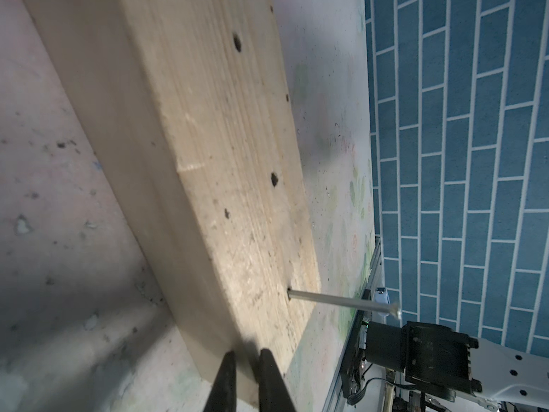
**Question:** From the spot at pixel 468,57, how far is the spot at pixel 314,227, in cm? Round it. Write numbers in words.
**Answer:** forty-eight centimetres

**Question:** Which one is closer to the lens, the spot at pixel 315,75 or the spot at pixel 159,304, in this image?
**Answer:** the spot at pixel 159,304

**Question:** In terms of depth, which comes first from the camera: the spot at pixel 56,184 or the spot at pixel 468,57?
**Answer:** the spot at pixel 56,184

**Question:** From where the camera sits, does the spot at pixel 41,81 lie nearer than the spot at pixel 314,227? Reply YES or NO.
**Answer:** YES

